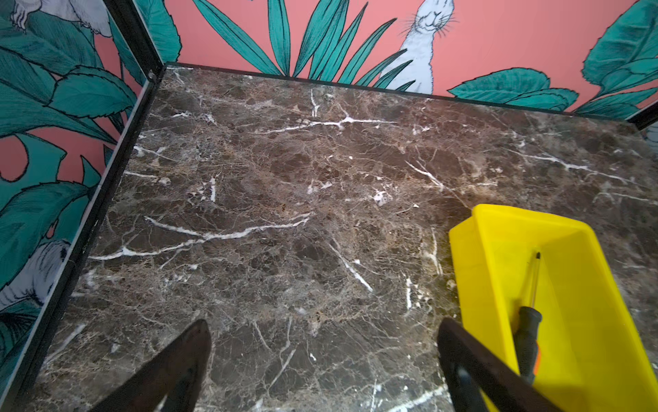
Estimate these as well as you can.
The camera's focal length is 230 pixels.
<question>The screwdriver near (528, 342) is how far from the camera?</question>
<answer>about 11.3 inches</answer>
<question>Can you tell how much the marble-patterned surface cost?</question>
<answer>I can't tell from a photo.</answer>
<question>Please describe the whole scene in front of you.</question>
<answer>I'm looking down at a brown marble-patterned surface with white veins, and two dark gripper fingers show at the bottom of my view. On the right is a yellow bin with a screwdriver inside, while the rest of the surface is clear. Behind and to the left are pink panels decorated with green leaves and pale animals.</answer>
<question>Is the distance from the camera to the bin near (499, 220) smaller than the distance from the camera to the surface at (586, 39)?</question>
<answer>yes</answer>
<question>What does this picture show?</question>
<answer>A yellow bin holding a tool with a dark handle and a thin metal shaft sits on a dark brown marble-patterned surface, in front of pink walls with leaf and animal artwork.</answer>
